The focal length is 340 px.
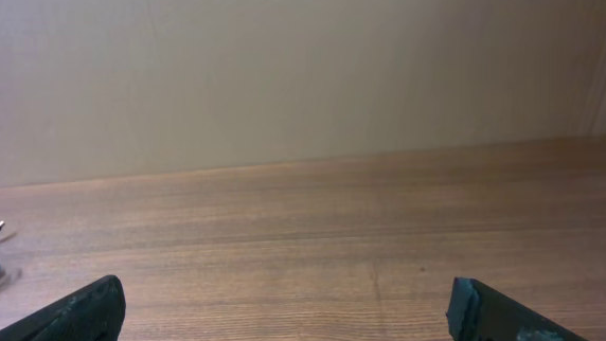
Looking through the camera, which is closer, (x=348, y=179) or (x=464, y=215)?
(x=464, y=215)

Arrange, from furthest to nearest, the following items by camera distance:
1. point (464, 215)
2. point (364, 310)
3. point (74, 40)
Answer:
point (74, 40), point (464, 215), point (364, 310)

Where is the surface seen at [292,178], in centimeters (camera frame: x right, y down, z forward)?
(-1.7, 1.3, 57.0)

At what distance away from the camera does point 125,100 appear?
0.580m

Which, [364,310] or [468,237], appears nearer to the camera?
[364,310]

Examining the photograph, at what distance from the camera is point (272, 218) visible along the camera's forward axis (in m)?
0.468

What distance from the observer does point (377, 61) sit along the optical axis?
0.561m

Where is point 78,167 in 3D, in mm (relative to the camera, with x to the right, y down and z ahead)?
(-426, -5, 636)

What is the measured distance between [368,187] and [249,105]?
244 mm

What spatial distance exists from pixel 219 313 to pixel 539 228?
366 mm

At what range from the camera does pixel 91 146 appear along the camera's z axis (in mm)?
618

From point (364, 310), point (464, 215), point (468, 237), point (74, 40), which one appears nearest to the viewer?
point (364, 310)

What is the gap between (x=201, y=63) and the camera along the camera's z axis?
0.555 metres

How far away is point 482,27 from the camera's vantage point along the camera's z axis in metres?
0.539

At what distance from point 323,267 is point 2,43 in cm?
61.6

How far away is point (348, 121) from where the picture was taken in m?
0.605

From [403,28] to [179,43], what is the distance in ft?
1.162

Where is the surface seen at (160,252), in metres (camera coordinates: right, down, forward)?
(-0.177, 0.102, 0.421)

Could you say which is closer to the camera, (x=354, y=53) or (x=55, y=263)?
(x=55, y=263)

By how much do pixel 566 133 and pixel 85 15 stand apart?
0.836m

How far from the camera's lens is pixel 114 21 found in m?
0.522

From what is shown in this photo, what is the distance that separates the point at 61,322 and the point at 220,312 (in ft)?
0.924

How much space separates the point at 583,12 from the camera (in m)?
0.533
